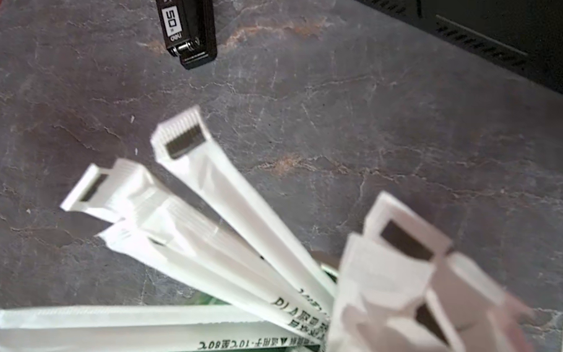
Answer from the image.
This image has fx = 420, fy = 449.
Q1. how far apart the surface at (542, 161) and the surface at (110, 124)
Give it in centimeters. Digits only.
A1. 34.5

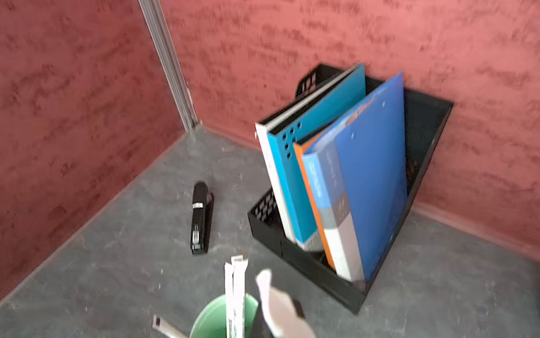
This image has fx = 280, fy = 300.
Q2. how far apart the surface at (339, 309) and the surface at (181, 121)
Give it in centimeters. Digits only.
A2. 69.0

